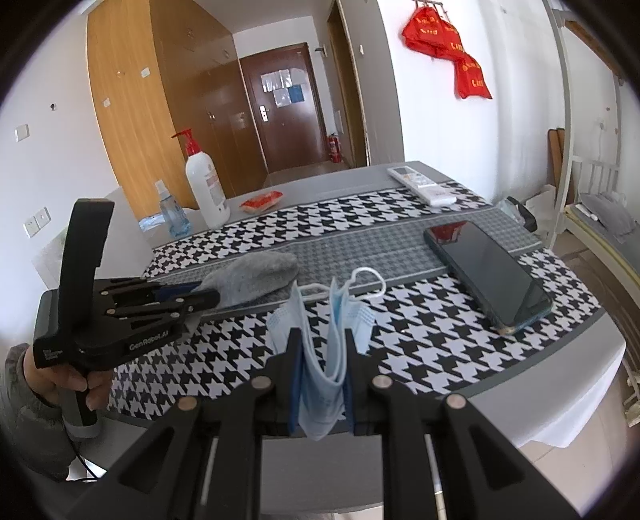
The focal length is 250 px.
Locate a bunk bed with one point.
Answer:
[617,251]

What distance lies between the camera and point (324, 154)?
3522 millimetres

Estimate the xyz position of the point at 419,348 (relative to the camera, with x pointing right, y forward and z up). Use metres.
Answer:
(0.075, 0.168, -0.057)

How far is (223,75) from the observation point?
1.89 m

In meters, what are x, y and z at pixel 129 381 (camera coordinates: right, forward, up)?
(-0.201, 0.181, -0.115)

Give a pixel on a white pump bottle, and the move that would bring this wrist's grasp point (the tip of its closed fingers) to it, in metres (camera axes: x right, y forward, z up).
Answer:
(204, 188), offset (-0.201, 0.244, 0.181)

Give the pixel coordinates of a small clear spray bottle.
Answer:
[172, 216]

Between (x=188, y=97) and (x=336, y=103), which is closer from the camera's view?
(x=188, y=97)

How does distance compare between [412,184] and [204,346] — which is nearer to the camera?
[204,346]

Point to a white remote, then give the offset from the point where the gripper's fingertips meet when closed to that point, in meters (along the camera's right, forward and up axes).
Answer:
(420, 184), offset (0.162, 0.227, 0.179)

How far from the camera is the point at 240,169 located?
2.27m

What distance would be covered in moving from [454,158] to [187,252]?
1.47 metres

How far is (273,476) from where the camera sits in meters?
0.11

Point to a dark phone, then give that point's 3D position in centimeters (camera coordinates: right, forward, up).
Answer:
[488,272], at (16.1, 19.5, 0.0)

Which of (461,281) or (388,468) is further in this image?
(461,281)

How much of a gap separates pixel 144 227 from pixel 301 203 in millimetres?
1416

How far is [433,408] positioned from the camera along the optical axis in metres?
0.06

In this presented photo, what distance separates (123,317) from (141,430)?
10.6 cm

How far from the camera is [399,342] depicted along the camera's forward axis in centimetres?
17.7

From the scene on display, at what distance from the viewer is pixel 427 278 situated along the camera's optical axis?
22.4cm

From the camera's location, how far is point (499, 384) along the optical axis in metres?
0.12

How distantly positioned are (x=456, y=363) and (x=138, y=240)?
0.49 m

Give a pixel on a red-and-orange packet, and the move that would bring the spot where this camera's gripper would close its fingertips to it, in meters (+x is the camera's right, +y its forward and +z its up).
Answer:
(262, 200), offset (-0.103, 0.287, 0.164)
